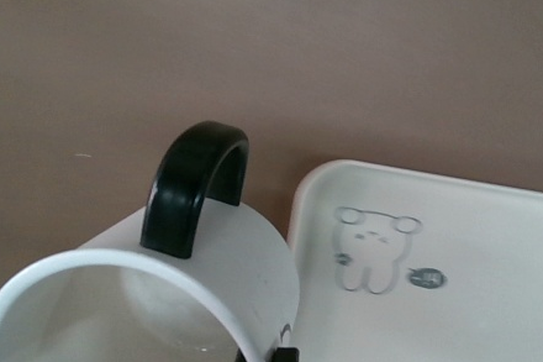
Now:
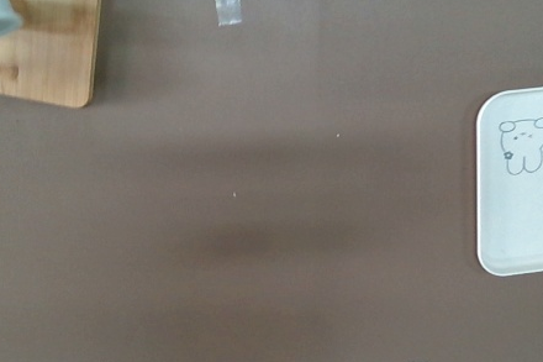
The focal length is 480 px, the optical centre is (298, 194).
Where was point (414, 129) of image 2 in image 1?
hidden
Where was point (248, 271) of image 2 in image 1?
out of view
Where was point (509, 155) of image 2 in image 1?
[344, 258]
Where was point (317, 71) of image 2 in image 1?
[67, 48]
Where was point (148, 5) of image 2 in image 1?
out of view
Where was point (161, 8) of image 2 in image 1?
out of view
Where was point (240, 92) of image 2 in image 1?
out of view
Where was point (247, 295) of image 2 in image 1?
out of view
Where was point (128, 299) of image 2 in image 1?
out of view
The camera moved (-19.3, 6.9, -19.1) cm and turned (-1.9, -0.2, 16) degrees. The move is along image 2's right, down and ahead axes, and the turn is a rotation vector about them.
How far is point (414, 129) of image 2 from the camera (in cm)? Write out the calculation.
In image 1: hidden, so can't triangulate
Depth by eye ≈ 52.4 cm
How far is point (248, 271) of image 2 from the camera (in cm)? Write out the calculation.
In image 1: out of view, so can't triangulate
Depth by eye ≈ 55.6 cm
